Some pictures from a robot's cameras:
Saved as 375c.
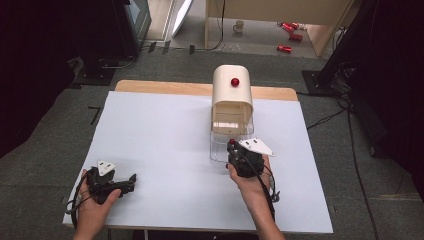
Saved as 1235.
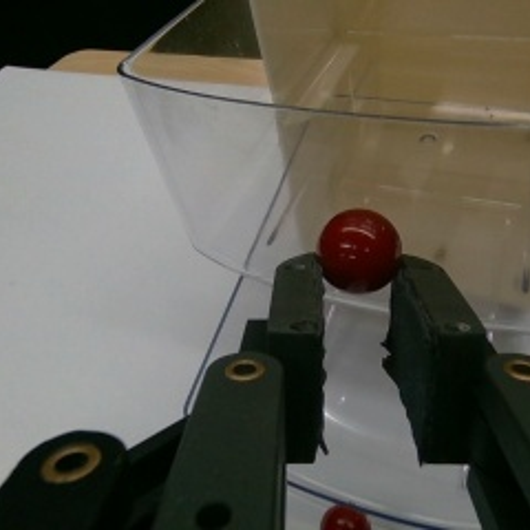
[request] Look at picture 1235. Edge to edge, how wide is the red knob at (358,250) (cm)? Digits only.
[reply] 1.9
